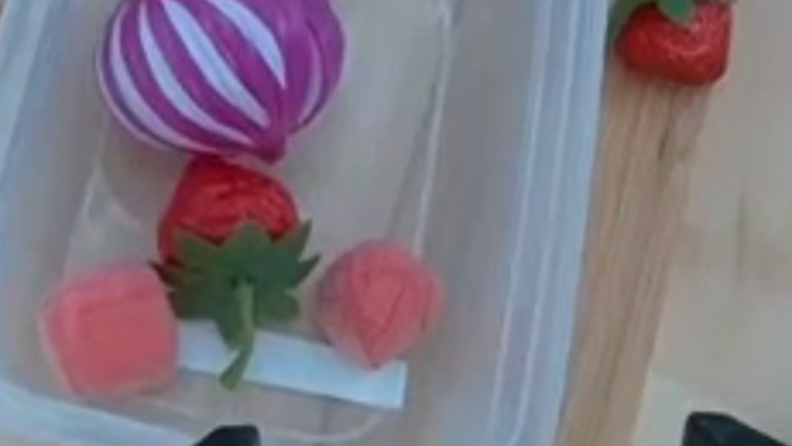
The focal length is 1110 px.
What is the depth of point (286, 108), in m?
0.23
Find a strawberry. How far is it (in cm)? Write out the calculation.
Location: (234, 210)
Opposite edges: (166, 213), (287, 185)
Size in pixels = sqrt((287 - 166)^2 + (213 - 185)^2) = 124 px
Physical size: about 2.7 cm
Depth = focal length * physical size / size in pixels = 1110 * 2.7 / 124 = 24.2 cm
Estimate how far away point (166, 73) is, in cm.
22.2
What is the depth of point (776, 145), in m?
0.32
